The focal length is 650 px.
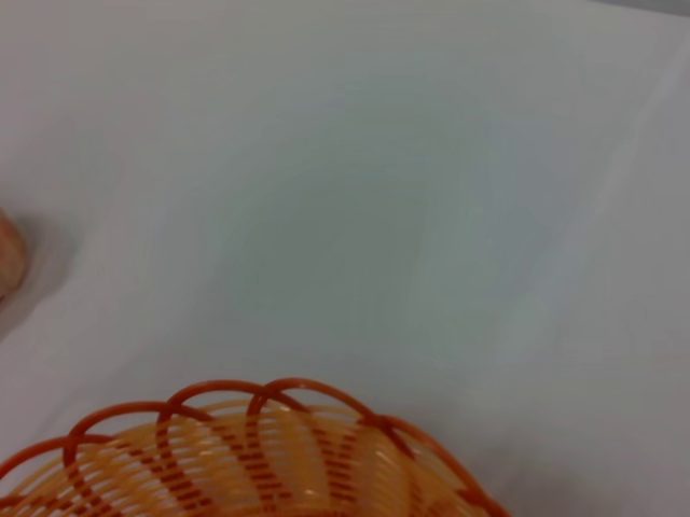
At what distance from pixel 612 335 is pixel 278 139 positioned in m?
0.181

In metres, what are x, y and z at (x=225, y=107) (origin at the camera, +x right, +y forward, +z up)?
(-0.067, 0.346, 0.081)

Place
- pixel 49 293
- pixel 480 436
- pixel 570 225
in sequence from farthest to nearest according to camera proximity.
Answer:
pixel 49 293 > pixel 570 225 > pixel 480 436

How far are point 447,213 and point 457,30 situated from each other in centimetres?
11.7

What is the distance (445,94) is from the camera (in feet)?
1.038

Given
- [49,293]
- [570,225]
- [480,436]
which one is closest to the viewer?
[480,436]

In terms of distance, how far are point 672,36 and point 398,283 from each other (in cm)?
17.5

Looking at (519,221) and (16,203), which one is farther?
(16,203)

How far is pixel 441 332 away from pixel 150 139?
19.3 cm

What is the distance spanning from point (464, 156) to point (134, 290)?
6.25 inches

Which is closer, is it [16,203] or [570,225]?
[570,225]

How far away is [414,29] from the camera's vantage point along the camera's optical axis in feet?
1.140

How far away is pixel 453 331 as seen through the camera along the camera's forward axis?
248 millimetres

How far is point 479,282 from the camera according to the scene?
0.841ft

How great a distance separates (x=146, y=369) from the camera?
0.877 feet

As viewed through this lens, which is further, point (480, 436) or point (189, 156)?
point (189, 156)

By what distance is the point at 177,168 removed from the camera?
32.9 cm

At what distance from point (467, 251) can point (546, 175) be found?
1.94 inches

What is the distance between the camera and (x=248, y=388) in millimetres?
247

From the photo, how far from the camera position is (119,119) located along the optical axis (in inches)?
14.15

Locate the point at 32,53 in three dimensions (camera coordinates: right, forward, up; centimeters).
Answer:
(-20.0, 41.2, 13.0)

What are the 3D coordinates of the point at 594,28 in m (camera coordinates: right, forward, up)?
(0.117, 0.318, 0.112)

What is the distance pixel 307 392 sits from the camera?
24.5 centimetres
